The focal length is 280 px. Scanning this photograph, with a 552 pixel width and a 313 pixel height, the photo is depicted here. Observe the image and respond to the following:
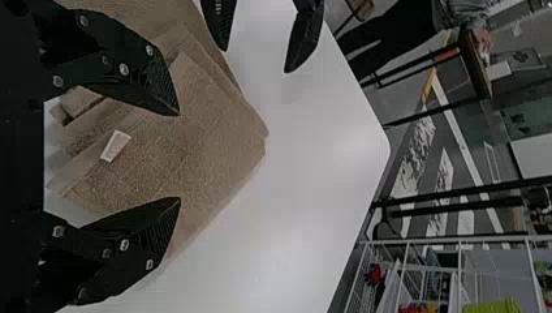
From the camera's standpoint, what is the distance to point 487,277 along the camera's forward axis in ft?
5.440

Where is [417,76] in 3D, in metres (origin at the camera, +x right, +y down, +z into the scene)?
(2.004, -1.155, 4.115)

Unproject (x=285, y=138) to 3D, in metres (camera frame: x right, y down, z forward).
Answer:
(0.009, -0.026, 0.445)

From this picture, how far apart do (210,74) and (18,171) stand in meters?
0.252

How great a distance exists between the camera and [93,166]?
232 mm

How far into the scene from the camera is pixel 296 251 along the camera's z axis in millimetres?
401

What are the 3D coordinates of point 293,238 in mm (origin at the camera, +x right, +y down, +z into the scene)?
(19, 118, 404)

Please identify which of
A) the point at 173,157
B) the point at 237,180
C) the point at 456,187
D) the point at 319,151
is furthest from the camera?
the point at 456,187

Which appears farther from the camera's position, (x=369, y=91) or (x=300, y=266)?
(x=369, y=91)

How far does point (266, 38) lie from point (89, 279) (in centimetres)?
43.4

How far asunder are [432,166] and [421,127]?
0.524 m

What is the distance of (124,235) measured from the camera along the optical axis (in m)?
0.139

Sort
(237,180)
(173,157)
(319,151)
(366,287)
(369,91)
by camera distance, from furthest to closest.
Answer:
(369,91) > (366,287) > (319,151) > (237,180) > (173,157)

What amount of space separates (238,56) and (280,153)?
0.155 metres

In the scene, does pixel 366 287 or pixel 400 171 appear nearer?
pixel 366 287

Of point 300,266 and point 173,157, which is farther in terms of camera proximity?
point 300,266

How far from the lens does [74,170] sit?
22.5 cm

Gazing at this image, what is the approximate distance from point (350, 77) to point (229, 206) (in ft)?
1.507

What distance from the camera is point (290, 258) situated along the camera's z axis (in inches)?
15.36

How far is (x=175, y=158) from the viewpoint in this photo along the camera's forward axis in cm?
27.2

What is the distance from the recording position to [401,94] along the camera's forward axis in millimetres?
3454

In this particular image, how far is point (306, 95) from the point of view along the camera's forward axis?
0.514m

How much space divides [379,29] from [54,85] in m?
2.047
